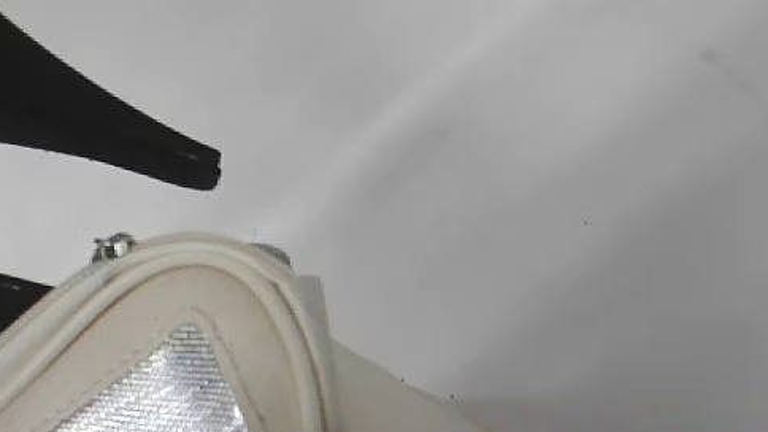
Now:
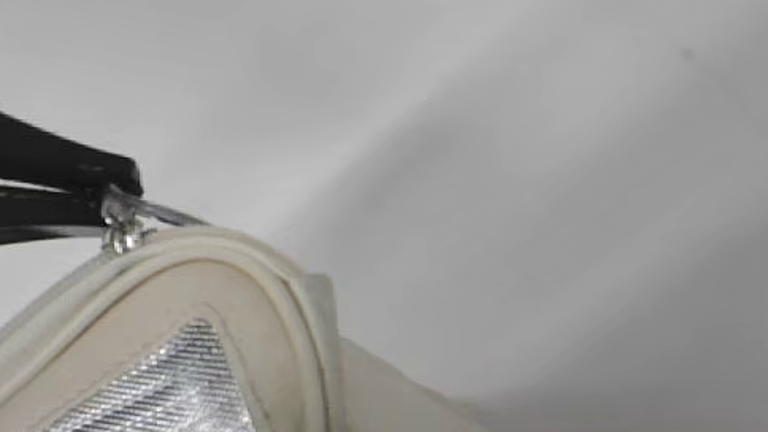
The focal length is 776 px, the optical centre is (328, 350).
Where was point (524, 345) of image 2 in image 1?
[542, 349]
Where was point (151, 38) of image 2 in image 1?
[163, 37]
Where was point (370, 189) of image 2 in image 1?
[385, 190]
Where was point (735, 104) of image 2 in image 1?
[758, 106]
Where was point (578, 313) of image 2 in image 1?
[597, 317]
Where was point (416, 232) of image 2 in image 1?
[432, 234]
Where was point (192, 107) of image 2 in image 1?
[205, 106]
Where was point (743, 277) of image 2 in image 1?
[766, 282]
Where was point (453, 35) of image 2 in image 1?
[469, 35]
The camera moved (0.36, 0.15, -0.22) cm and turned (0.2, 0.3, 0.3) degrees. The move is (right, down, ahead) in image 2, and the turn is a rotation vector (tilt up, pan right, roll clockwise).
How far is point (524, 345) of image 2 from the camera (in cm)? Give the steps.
In image 1: (542, 349)
Lens distortion: small
With the camera's turn undone = (542, 349) rotated by (-0.2, -0.3, -0.3) degrees = (538, 351)
Disparity in x = 538 - 524 = 14 px
Pixels from centre = 538 - 328 = 210 px
Depth = (focal length * move right - pixels from centre * move ahead) / disparity = (776 * 0.36 - 210 * (-0.22)) / 14 = (279.36 - (-46.2)) / 14 = 325.56 / 14 = 23.3 cm
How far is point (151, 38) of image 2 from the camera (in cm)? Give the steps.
In image 1: (163, 37)
Lens distortion: small
With the camera's turn undone = (163, 37) rotated by (-0.2, -0.3, -0.3) degrees = (157, 41)
Disparity in x = 157 - 151 = 6 px, too small to triangulate
Depth by eye ≈ 37.4 cm
